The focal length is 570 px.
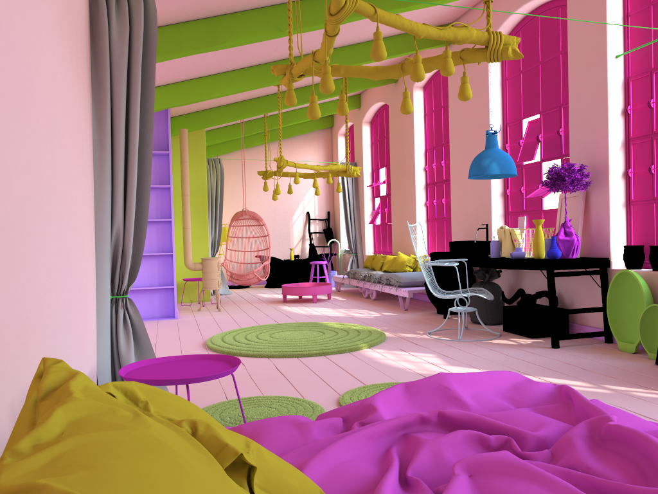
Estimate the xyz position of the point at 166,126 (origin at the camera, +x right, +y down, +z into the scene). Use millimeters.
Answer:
(-2328, -1816, 8145)

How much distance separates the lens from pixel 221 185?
38.3 ft

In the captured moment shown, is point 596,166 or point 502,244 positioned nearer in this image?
point 596,166

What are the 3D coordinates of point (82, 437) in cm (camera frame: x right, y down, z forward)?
(-38, 28, 88)

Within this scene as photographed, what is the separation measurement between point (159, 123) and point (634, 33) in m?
5.97

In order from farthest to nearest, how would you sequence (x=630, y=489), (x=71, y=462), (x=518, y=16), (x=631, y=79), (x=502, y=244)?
(x=518, y=16) → (x=502, y=244) → (x=631, y=79) → (x=630, y=489) → (x=71, y=462)

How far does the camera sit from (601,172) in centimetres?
553

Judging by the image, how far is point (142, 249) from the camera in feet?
11.6

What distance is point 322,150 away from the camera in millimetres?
14174

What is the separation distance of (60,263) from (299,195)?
39.1ft

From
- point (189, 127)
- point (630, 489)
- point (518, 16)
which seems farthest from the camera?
point (189, 127)

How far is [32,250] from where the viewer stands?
177 cm

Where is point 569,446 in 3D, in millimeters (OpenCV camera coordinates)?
(723, 579, 1711)

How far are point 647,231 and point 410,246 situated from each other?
4.87 metres

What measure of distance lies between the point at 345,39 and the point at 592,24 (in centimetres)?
306

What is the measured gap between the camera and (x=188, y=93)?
284 inches

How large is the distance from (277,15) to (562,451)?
4879 millimetres

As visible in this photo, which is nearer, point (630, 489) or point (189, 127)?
point (630, 489)

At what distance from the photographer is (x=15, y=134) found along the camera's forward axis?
1609 mm

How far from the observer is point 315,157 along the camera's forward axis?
46.4ft

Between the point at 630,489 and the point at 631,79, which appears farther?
the point at 631,79

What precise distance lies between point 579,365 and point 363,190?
26.3 ft

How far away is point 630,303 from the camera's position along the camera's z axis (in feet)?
16.9
